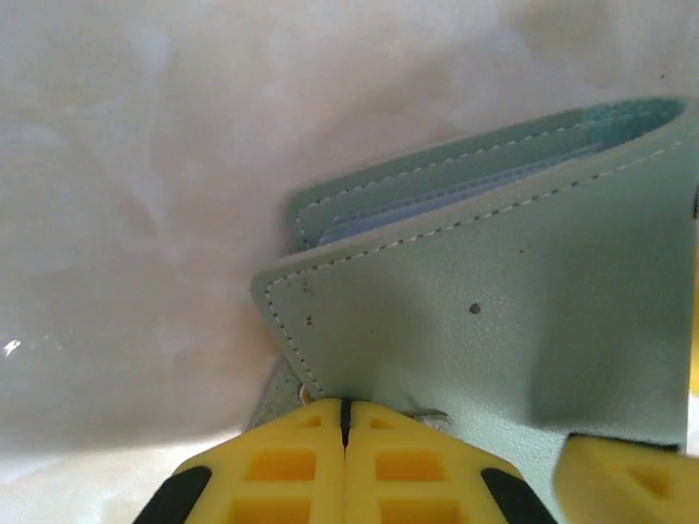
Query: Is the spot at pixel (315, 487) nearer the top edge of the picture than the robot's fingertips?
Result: No.
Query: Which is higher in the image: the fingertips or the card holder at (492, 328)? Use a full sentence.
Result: In the image, the card holder at (492, 328) appears higher than the fingertips.
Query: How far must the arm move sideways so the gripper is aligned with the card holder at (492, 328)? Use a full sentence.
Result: The lateral shift required before the jaws line up with the card holder at (492, 328) is 2.6 cm right.
